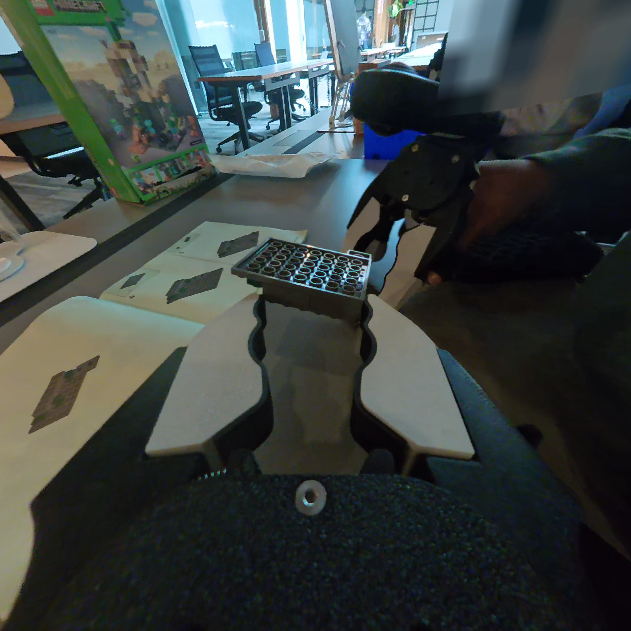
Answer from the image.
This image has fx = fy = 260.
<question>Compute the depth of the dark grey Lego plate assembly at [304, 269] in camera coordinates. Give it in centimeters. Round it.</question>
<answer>14 centimeters or so.</answer>
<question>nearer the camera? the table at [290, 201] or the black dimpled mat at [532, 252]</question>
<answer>It's the black dimpled mat.</answer>
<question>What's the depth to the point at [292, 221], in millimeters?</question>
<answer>I'd estimate 410 millimeters.</answer>
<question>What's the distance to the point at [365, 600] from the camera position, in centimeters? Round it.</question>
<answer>4 centimeters.</answer>
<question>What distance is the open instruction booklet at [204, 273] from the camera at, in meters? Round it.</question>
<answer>It's 0.32 meters away.</answer>
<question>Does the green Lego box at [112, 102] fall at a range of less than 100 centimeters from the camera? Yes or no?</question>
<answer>yes</answer>
